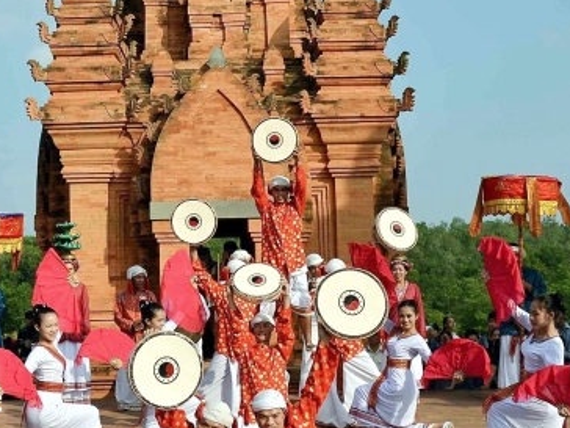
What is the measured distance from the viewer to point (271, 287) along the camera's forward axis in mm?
8610

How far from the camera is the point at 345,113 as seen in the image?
618 inches

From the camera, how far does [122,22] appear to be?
17.3 m

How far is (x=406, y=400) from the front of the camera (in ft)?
29.6

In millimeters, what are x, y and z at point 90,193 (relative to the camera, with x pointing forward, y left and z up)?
(15842, 3024, 317)

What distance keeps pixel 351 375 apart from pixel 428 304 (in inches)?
1410

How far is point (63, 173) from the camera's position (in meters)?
15.8

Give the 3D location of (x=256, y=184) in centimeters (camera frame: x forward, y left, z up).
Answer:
(1093, 31, 32)

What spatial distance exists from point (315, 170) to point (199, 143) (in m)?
1.94

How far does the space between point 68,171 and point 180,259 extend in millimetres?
5832

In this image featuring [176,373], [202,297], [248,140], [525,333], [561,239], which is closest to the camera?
[176,373]

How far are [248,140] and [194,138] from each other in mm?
795

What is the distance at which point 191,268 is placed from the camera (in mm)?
10672

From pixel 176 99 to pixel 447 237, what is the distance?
187 feet

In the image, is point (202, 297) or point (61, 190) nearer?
point (202, 297)

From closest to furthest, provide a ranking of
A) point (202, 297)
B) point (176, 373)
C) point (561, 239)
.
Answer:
point (176, 373), point (202, 297), point (561, 239)

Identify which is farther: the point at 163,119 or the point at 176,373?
the point at 163,119

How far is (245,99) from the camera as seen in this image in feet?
50.1

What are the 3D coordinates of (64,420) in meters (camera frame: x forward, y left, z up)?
(7.71, 1.65, -1.55)

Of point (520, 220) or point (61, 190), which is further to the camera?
point (61, 190)

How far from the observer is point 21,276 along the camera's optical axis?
204 feet

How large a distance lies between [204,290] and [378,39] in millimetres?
7046

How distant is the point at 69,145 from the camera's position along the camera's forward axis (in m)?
15.8
